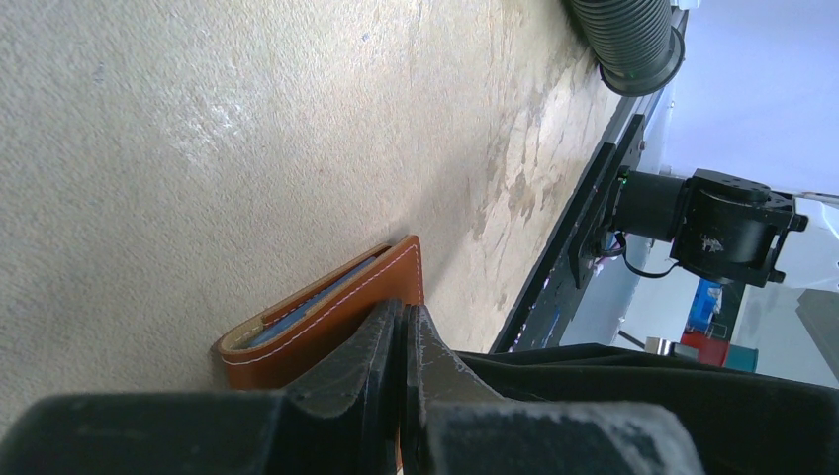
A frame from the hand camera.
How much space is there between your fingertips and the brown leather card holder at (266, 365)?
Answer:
approx. 5.0 cm
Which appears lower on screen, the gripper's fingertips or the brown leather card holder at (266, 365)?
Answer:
the brown leather card holder at (266, 365)
